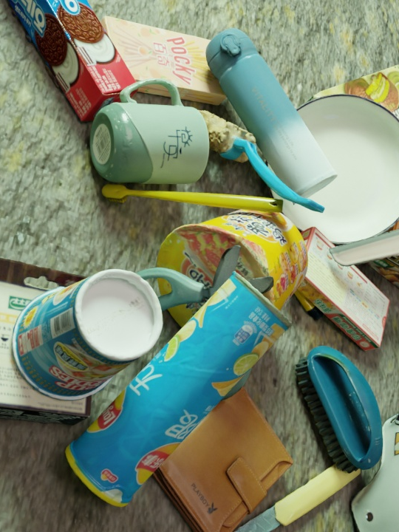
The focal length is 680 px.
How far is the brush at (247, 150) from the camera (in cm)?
73.8
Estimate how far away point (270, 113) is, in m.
0.783
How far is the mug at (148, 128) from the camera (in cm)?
72.2
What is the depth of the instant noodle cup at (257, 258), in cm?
70.6
